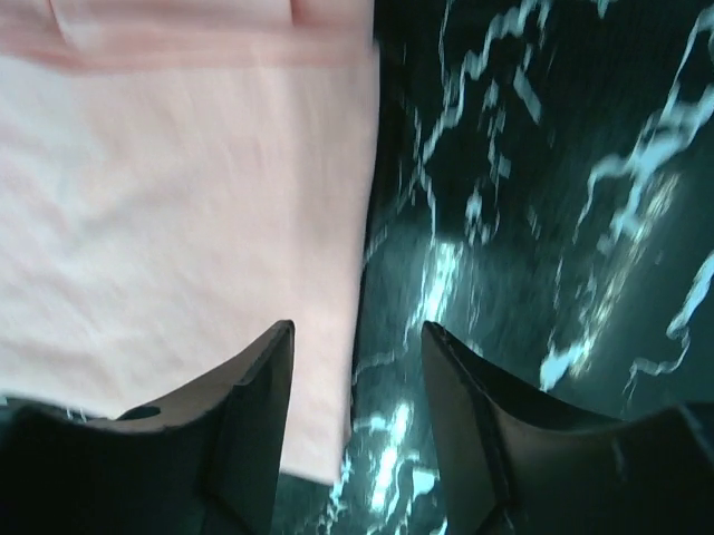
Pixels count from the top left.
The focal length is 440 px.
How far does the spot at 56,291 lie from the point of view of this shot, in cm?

roughly 22.6 cm

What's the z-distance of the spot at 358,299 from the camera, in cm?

roughly 19.5 cm

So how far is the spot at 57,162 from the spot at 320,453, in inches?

roughly 7.5 in

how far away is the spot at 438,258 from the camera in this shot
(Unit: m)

roughly 0.188 m

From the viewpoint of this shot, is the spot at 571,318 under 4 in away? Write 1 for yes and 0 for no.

0

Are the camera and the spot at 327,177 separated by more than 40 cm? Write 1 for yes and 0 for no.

0

